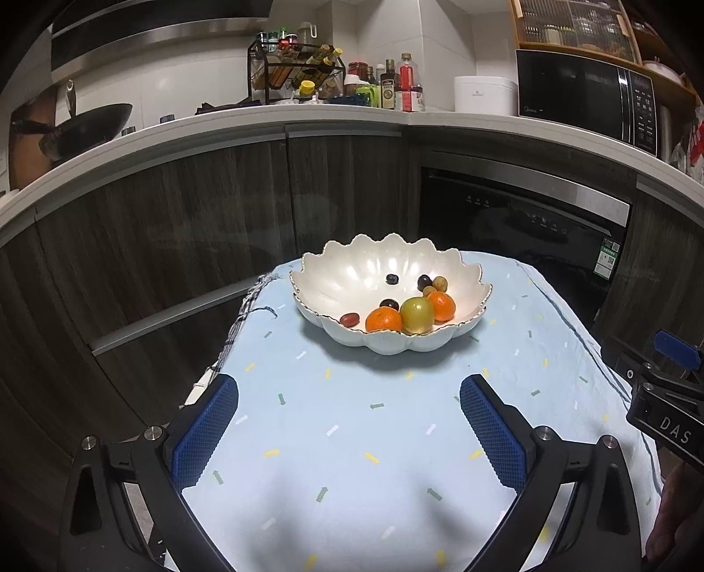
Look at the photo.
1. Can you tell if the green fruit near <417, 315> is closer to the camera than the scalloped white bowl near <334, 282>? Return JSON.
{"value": true}
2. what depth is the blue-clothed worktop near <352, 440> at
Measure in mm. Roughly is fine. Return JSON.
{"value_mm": 233}
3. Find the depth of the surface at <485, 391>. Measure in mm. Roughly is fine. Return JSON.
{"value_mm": 91}
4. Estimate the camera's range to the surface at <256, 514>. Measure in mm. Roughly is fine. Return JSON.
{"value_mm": 164}
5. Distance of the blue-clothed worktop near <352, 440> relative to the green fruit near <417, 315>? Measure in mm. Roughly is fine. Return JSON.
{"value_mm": 173}
